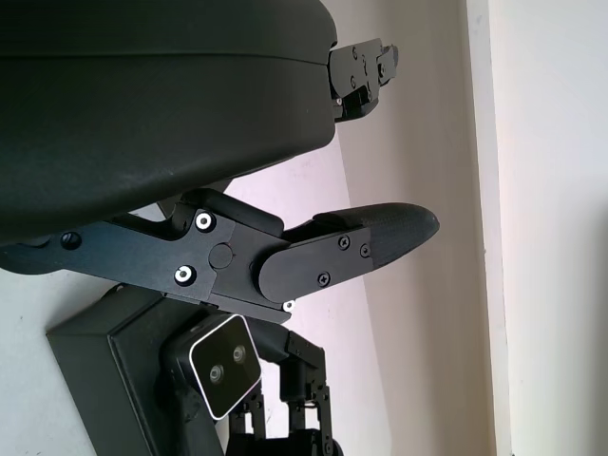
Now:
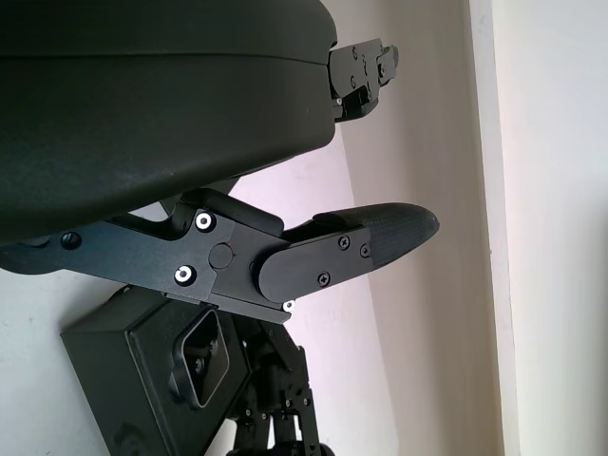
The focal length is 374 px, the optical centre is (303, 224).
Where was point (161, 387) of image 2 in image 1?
[143, 392]
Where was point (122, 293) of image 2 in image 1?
[114, 292]
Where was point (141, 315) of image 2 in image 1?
[128, 318]
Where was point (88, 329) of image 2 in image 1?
[76, 329]
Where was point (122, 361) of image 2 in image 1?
[107, 362]
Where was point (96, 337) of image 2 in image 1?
[83, 338]
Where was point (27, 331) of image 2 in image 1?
[16, 329]
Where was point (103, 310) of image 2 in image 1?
[92, 311]
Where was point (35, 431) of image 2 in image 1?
[21, 428]
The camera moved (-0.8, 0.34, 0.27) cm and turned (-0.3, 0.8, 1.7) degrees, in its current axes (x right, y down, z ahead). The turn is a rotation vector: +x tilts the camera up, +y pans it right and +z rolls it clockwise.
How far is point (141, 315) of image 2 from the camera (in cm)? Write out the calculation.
Match in image 1: (128, 318)
Lens distortion: small
Without the rotation = (128, 318) rotated by (0.3, -0.8, -1.7) degrees = (125, 322)
Parallax in x = 125 − 141 = -16 px
Pixels from centre = 125 − 303 = -178 px
Depth = (focal length × move right − pixels from centre × move ahead) ÷ parallax = (374 × (-0.8) − (-178) × 0.27) ÷ (-16) = (-299.2 − (-48.06)) ÷ (-16) = -251.14 ÷ (-16) = 15.7 cm
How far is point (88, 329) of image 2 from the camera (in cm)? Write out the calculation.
Match in image 1: (76, 329)
Lens distortion: small
Without the rotation = (76, 329) rotated by (0.3, -0.8, -1.7) degrees = (72, 335)
Parallax in x = 72 − 88 = -16 px
Pixels from centre = 72 − 303 = -231 px
Depth = (focal length × move right − pixels from centre × move ahead) ÷ parallax = (374 × (-0.8) − (-231) × 0.27) ÷ (-16) = (-299.2 − (-62.37)) ÷ (-16) = -236.83 ÷ (-16) = 14.8 cm
